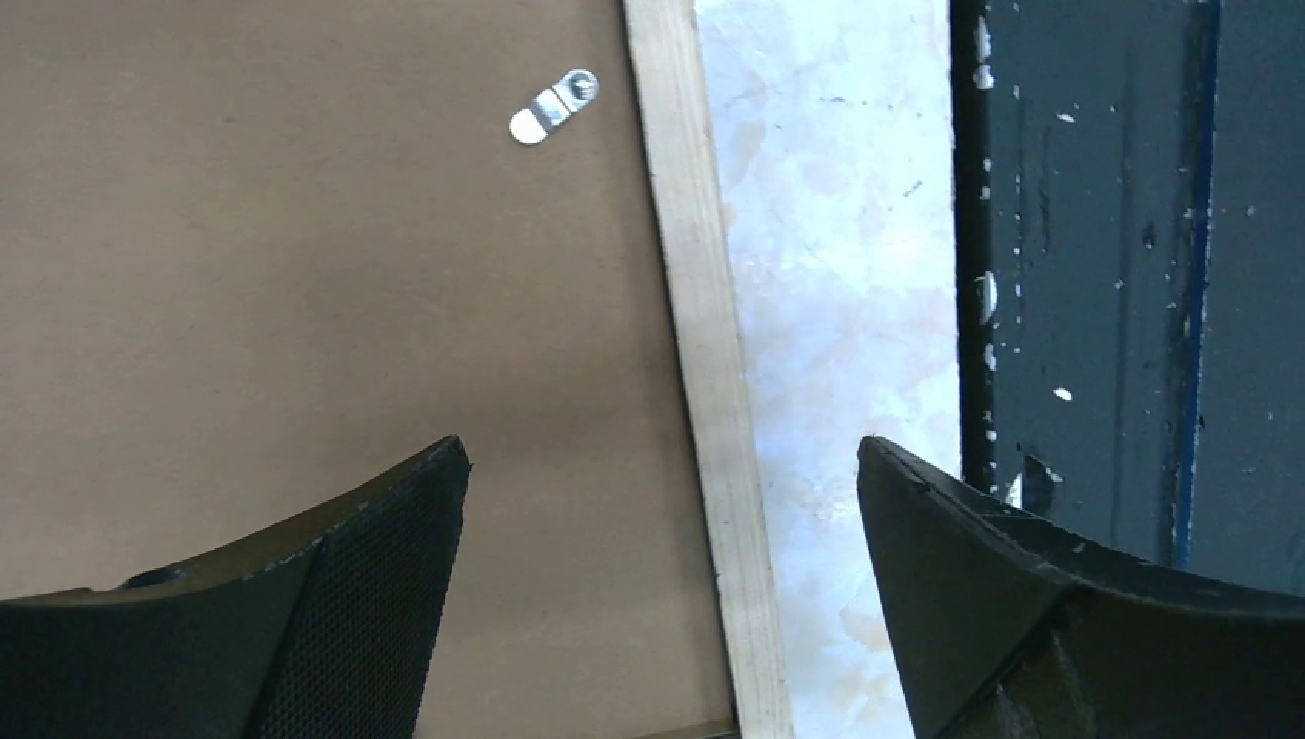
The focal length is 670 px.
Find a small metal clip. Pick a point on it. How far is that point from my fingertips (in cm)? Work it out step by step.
Where the fingertips would meet: at (663, 456), depth ~ 14.9 cm
Small metal clip: at (568, 96), depth ~ 15.9 cm
Ahead = object depth - fingertip depth = 15.9 - 14.9 = 1.0 cm
Right of the fingertips ~ -2.3 cm
Down from the fingertips ~ -8.5 cm
Total distance = sqrt(ahead**2 + right**2 + down**2) = sqrt(1.0**2 + (-2.3)**2 + (-8.5)**2) = 8.9 cm
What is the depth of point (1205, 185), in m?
0.182
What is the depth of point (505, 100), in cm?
15.9
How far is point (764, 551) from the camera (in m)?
0.187
